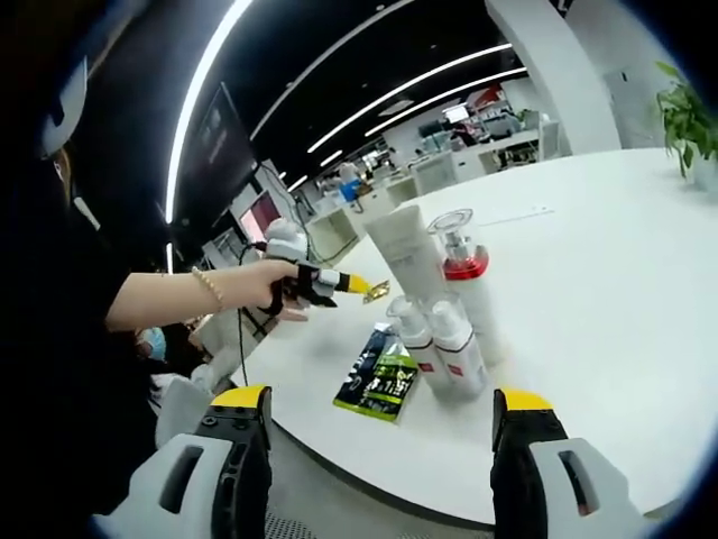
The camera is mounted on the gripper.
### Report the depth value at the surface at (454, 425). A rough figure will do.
about 193 millimeters

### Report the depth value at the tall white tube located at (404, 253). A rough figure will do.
about 215 millimeters

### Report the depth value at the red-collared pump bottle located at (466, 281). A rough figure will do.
about 185 millimeters

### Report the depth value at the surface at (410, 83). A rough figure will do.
about 3481 millimeters

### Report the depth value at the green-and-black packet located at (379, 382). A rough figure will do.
about 292 millimeters

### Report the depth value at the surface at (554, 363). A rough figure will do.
about 181 millimeters

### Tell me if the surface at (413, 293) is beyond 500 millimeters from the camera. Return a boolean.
false

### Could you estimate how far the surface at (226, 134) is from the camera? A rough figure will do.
about 550 millimeters

